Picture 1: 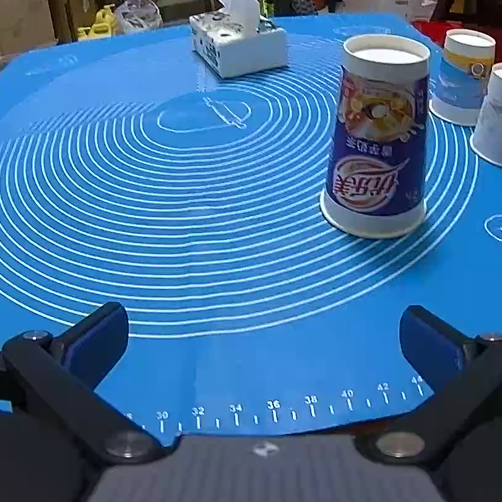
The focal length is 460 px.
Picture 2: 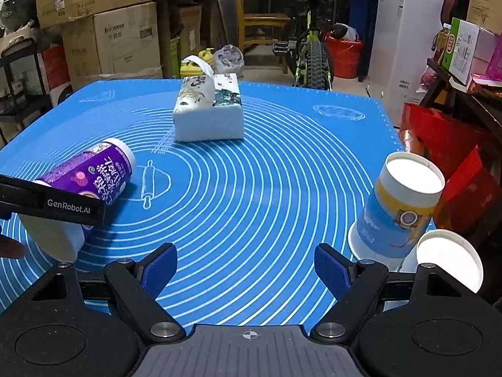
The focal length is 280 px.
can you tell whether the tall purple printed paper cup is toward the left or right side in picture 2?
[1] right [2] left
2
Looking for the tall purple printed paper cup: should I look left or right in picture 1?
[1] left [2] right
2
